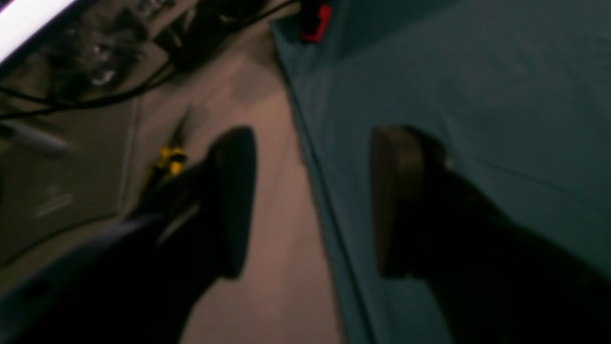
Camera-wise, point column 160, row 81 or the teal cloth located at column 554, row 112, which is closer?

the teal cloth located at column 554, row 112

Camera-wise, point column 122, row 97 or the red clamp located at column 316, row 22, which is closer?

the red clamp located at column 316, row 22

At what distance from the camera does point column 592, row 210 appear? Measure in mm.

around 305 millimeters

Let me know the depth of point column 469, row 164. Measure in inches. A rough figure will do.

around 14 inches

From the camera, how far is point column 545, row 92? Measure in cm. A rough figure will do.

around 35 centimeters

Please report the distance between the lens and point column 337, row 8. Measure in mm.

around 507 millimeters

